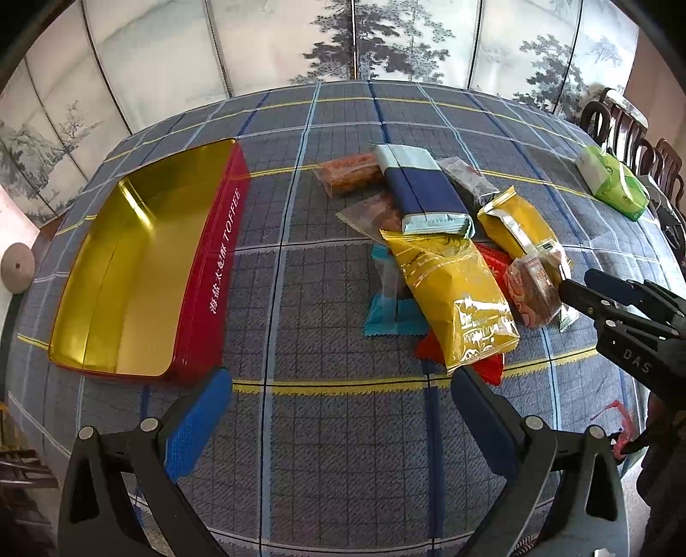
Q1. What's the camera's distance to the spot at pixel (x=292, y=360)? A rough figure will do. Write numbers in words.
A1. Sixteen centimetres.

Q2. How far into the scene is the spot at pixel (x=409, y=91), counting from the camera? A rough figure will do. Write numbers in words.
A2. Thirty-eight centimetres.

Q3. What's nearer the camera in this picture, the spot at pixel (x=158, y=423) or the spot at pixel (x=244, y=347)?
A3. The spot at pixel (x=158, y=423).

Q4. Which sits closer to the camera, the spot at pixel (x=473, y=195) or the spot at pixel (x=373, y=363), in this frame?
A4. The spot at pixel (x=373, y=363).

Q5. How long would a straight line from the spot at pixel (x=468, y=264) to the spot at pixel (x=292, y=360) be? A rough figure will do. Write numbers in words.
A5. Twelve centimetres.

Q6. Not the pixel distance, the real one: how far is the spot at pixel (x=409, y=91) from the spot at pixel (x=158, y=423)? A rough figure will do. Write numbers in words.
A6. Fifty-six centimetres.

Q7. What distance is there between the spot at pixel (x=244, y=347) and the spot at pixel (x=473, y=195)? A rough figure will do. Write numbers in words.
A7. Twenty-one centimetres.

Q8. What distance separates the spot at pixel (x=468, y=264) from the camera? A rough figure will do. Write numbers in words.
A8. Fifteen centimetres.

